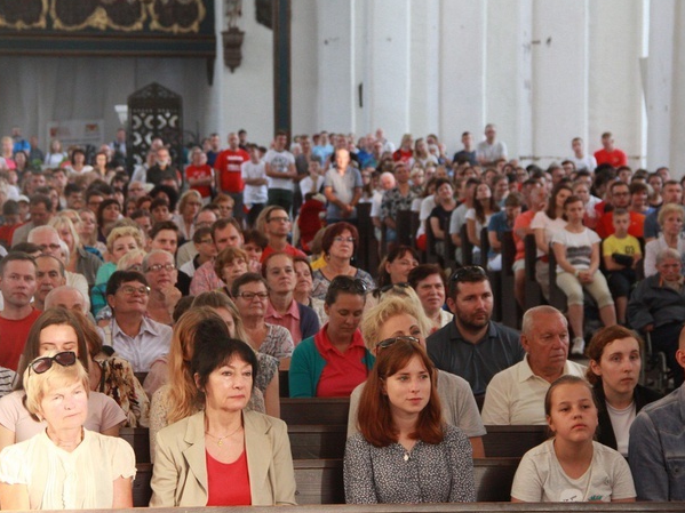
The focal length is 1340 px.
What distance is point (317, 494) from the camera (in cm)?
497

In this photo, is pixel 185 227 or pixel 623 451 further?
pixel 185 227

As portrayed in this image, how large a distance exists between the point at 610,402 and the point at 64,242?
5254mm

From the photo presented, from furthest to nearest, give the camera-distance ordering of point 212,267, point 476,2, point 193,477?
point 476,2, point 212,267, point 193,477

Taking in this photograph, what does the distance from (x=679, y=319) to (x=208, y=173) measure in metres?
12.6

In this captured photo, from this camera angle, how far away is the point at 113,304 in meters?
7.03

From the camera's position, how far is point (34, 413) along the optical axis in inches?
191

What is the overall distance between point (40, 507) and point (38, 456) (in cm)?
17

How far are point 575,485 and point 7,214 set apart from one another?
857 centimetres

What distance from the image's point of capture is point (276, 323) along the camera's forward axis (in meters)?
7.88

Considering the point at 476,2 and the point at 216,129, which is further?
the point at 216,129

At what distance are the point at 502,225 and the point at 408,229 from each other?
9.41 ft

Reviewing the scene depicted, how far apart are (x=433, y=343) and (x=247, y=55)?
83.0ft

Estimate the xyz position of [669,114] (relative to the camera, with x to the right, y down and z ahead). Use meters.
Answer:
(3.29, -1.43, 13.48)

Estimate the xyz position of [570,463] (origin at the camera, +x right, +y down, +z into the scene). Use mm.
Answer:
(819, 745, 4827)

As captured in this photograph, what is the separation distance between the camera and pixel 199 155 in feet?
69.0

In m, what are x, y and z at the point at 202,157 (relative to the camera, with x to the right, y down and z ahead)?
(-2.19, -1.56, 21.08)

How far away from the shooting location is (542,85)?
17.7m

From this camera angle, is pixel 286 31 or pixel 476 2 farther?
pixel 286 31

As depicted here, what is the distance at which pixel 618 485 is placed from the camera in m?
4.82

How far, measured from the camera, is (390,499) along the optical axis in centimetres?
477

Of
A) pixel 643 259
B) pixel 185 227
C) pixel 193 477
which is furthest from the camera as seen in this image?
pixel 185 227

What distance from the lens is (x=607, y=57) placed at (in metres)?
19.1
